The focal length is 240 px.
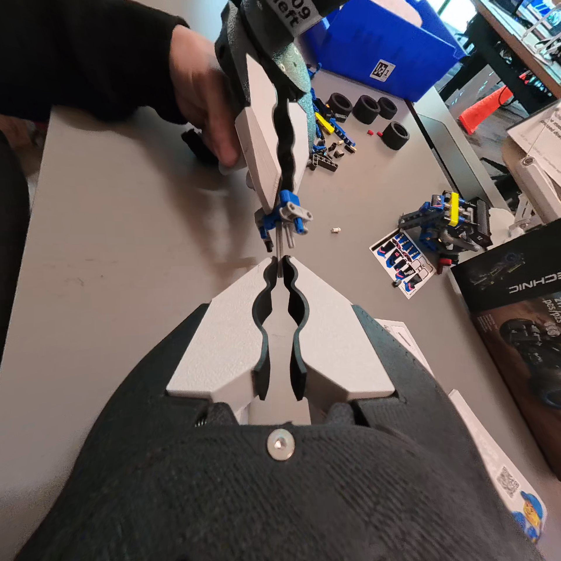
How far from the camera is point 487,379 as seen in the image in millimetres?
282

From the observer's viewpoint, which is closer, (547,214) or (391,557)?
(391,557)

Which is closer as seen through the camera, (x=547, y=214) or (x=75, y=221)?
(x=75, y=221)

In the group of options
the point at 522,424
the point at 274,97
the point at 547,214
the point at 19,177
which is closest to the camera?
the point at 274,97

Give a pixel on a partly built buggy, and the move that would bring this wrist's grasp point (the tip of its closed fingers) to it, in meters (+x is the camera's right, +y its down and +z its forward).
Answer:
(449, 224), offset (0.203, -0.053, 0.130)

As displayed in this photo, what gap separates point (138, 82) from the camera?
0.663 ft

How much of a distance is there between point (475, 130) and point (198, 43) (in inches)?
154.24

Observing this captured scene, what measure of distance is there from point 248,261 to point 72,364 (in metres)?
0.148

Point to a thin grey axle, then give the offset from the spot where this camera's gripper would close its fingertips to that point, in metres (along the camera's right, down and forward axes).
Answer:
(279, 246), offset (-0.001, -0.008, 0.001)

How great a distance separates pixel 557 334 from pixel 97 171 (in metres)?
0.474

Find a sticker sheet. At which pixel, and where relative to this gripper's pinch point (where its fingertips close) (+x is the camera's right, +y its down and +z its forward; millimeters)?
[400,267], offset (156, -3, 153)

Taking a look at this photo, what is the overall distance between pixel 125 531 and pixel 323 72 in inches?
23.37

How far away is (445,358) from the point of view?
27.1 centimetres

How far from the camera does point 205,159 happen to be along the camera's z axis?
0.253 meters

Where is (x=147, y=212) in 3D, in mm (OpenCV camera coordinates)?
(-118, -60, 209)

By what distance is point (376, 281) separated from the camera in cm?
28.0

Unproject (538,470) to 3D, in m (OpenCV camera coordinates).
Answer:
(0.282, 0.207, 0.256)

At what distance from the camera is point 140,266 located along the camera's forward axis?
0.190m

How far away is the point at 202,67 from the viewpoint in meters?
0.174

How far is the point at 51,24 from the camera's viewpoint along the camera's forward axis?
17.6cm
